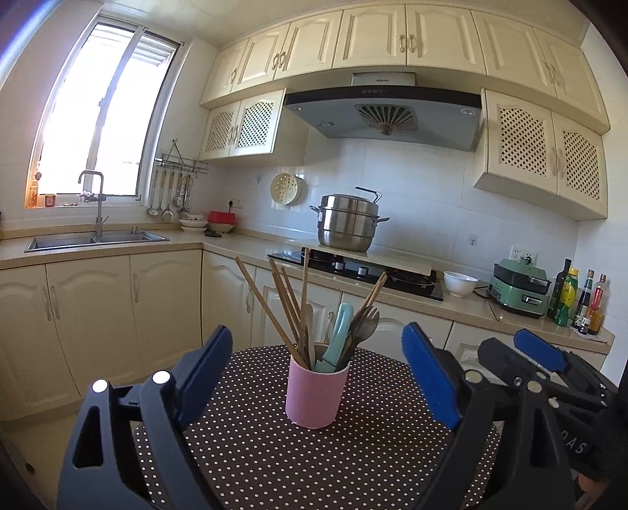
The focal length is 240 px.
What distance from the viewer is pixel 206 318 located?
127.7 centimetres

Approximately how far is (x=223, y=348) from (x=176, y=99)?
190.8 centimetres

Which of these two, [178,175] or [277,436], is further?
[178,175]

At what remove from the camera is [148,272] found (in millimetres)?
937

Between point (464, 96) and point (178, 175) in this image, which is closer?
point (464, 96)

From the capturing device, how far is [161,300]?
1024mm

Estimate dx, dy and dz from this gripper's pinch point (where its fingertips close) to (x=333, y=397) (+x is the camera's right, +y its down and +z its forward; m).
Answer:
(0.025, 0.151, 0.164)

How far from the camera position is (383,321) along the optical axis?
2.625 ft

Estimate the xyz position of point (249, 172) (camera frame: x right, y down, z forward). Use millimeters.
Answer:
(-518, -709, 1753)

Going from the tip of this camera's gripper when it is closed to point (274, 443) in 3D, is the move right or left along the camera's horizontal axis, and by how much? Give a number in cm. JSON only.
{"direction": "left", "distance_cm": 5.5}

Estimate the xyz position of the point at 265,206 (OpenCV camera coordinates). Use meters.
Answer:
(-0.372, -0.409, 1.723)

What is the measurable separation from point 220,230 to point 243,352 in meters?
1.445

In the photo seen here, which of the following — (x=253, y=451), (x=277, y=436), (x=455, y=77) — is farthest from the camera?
(x=455, y=77)

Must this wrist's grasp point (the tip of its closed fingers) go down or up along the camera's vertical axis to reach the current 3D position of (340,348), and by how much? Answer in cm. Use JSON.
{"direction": "down", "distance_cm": 8.8}

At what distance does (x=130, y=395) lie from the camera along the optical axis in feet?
0.198

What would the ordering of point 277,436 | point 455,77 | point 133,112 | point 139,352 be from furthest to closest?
point 133,112 > point 139,352 > point 455,77 > point 277,436

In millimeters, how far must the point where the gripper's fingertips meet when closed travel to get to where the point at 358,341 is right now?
201

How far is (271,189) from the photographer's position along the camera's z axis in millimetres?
1602

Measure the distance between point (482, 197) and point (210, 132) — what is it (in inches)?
73.75

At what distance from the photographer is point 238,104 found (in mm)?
1369

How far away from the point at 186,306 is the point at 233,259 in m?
0.413

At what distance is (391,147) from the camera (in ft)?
4.135

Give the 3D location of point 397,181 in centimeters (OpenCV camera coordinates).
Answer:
(46.3, -46.2, 127.0)

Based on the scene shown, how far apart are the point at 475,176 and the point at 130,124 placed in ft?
7.010

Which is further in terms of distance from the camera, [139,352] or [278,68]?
[278,68]

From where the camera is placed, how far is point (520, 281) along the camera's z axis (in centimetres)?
67.0

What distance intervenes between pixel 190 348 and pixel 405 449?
1.343 metres
